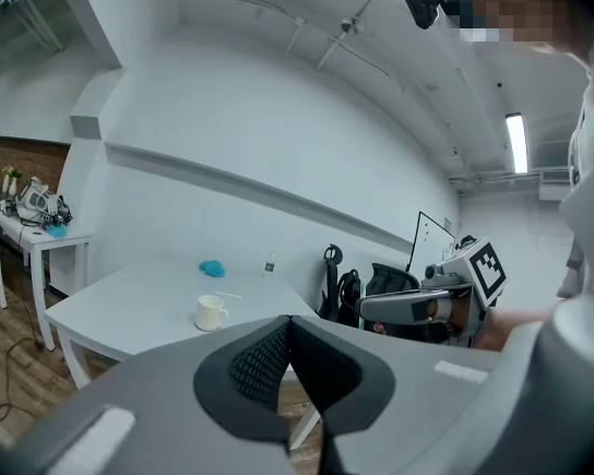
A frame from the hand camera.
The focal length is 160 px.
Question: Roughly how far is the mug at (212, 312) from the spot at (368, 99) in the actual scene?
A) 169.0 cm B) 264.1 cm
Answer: B

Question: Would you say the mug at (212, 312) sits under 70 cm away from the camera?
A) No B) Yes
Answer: B

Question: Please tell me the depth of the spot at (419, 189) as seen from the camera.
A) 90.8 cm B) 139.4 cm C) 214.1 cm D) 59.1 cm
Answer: C

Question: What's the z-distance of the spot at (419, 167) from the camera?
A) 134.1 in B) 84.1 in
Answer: B

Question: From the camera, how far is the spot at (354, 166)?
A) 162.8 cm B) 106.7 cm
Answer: A

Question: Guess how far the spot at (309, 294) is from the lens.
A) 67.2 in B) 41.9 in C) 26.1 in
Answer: A

